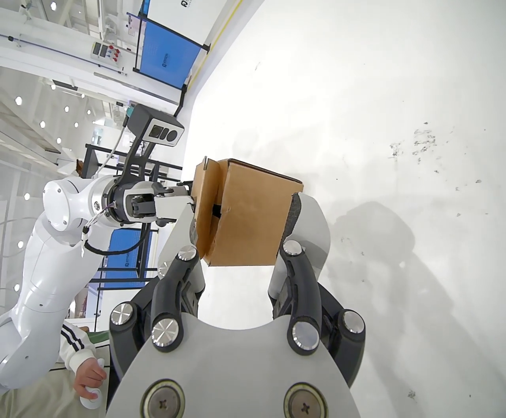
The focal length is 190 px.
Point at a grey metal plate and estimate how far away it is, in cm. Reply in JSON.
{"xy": [243, 373], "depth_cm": 5.1}
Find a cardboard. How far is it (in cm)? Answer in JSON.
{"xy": [250, 199], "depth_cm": 14.4}
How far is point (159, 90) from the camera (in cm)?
351.0
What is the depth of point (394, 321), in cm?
10.2
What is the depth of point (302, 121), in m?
0.189
